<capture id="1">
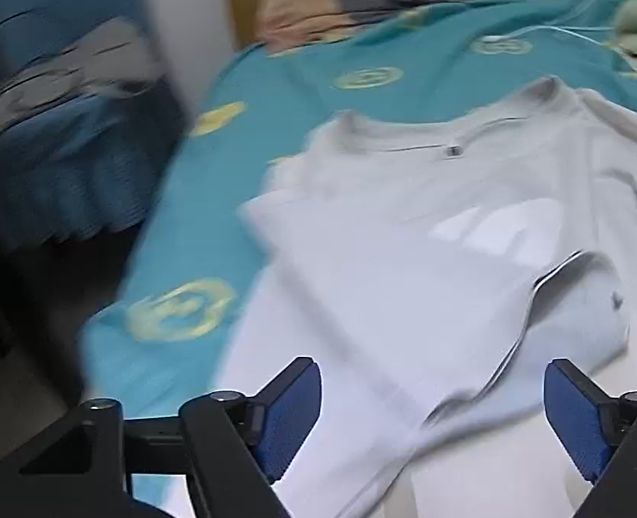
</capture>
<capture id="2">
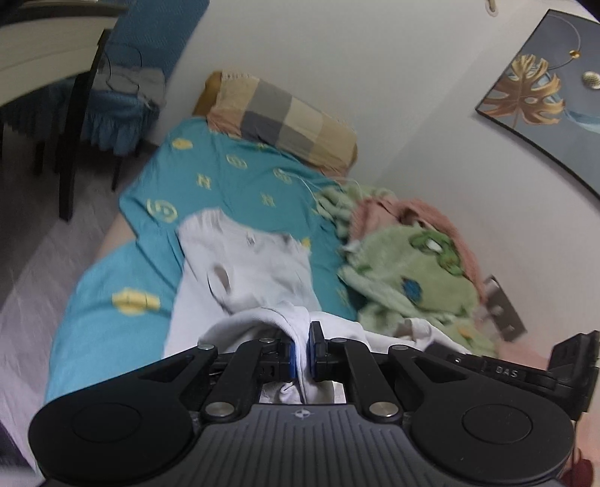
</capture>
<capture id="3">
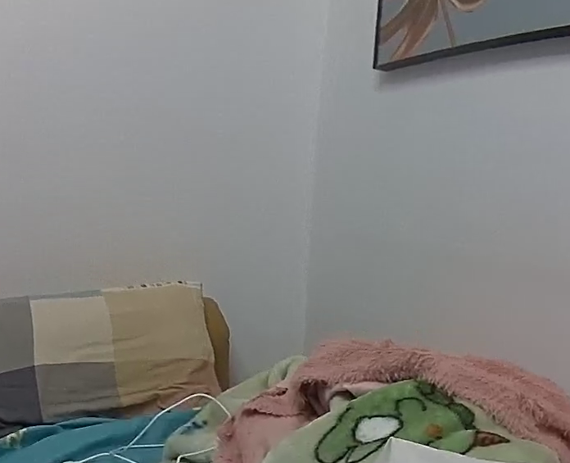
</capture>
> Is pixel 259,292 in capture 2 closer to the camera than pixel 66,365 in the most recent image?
Yes.
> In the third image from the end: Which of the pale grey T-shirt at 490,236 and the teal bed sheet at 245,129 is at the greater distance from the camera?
teal bed sheet
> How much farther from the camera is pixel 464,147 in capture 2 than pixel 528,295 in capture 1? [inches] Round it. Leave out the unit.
34
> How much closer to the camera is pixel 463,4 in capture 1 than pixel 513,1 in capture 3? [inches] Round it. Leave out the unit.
7
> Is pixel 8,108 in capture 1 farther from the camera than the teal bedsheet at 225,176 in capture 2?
Yes.
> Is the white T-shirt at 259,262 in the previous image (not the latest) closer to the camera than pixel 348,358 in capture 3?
Yes.
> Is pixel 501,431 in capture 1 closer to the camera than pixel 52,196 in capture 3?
Yes.
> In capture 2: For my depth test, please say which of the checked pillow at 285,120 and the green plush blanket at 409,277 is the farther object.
checked pillow
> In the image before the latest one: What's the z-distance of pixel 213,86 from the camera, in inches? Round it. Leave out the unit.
40
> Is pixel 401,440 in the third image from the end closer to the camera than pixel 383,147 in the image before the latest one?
Yes.
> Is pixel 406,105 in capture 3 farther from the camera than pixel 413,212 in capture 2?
Yes.
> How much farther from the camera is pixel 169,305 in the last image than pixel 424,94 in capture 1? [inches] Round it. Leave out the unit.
32
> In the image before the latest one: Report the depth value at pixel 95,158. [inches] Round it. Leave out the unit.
41
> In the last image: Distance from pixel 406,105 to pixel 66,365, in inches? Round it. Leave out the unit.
35
